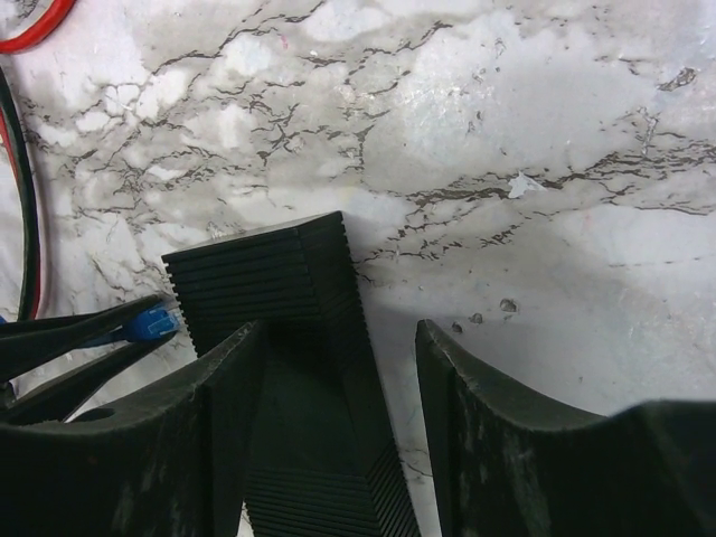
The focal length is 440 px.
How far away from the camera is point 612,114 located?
0.114 meters

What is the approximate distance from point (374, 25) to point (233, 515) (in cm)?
14.1

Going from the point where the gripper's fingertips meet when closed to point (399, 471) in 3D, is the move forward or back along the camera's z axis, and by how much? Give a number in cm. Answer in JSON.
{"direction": "forward", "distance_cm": 2.1}

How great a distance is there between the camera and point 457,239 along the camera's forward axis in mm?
142

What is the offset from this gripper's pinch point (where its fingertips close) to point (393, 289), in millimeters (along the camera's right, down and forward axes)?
(17, -13, 8)

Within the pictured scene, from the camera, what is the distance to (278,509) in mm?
174

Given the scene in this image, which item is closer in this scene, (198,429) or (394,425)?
(198,429)

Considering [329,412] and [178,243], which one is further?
[178,243]

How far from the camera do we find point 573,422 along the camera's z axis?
6.7cm

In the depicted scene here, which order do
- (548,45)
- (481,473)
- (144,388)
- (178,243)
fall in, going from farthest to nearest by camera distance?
(178,243) → (548,45) → (144,388) → (481,473)

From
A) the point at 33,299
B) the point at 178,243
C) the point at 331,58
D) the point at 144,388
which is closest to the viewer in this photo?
the point at 144,388

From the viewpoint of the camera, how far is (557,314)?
0.134 meters

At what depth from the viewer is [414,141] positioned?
13.9cm

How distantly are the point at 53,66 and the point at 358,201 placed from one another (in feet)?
0.557

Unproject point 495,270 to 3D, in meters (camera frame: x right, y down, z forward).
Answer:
(0.042, 0.000, 0.139)

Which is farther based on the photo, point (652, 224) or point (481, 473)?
point (652, 224)

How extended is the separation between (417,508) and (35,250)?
243 millimetres

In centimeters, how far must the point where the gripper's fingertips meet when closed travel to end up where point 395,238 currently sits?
3.5

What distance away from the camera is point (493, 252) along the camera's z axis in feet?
0.451

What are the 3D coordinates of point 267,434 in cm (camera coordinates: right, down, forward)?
(-3.5, 6.1, 16.5)

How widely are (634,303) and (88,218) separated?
0.796 ft

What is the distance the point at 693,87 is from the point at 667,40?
0.51 inches

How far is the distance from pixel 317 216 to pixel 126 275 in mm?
128

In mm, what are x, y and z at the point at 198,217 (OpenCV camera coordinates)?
(-70, -23, 189)

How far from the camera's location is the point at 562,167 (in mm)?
123

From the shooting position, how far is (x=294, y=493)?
0.167 metres

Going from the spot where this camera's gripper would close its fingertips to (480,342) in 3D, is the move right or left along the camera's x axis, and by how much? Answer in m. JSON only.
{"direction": "right", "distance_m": 0.046}
